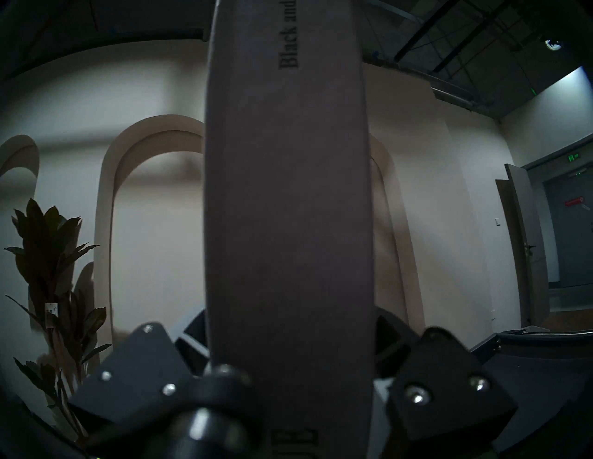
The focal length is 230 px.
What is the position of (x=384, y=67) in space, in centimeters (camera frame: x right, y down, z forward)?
(97.0, -171.9, 215.7)

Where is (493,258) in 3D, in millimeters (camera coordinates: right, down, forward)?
(2241, 328, 2201)

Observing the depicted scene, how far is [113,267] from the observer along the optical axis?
1.28 m

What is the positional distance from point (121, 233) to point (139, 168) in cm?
46.5

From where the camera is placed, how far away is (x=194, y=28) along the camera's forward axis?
156.1 centimetres

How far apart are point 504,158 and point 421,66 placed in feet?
5.95

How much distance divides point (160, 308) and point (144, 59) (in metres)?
1.82

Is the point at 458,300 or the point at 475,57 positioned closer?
the point at 458,300

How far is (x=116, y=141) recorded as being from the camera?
4.180 ft

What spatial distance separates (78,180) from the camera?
1142mm

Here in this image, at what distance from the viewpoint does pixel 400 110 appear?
77.93 inches

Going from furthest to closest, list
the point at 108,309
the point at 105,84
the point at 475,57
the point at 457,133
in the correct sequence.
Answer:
the point at 475,57
the point at 457,133
the point at 105,84
the point at 108,309

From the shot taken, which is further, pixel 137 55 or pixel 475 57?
pixel 475 57

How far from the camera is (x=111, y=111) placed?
1.28 m

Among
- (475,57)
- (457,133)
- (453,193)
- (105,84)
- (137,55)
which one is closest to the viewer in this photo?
(105,84)

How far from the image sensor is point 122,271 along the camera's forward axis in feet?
4.24

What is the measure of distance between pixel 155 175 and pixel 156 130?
332mm

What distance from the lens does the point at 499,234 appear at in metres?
2.33

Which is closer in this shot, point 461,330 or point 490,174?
point 461,330

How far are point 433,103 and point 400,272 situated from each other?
186.5 cm

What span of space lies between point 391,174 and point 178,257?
1.74 meters

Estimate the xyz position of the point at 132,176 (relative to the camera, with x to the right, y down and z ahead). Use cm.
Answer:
(-109.9, -35.9, 141.9)

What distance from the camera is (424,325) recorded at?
1538 millimetres
